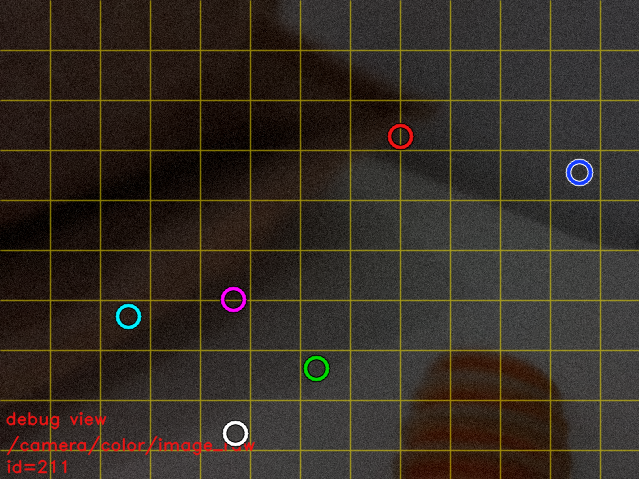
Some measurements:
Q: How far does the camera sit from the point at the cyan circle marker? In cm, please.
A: 29.2cm
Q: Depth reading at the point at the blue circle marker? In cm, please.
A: 38.5cm
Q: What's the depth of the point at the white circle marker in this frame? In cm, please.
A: 28.5cm
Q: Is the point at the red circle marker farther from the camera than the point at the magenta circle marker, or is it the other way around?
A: The point at the red circle marker
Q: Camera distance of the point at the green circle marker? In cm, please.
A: 31.2cm
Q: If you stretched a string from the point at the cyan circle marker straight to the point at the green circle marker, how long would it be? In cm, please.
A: 9.6cm
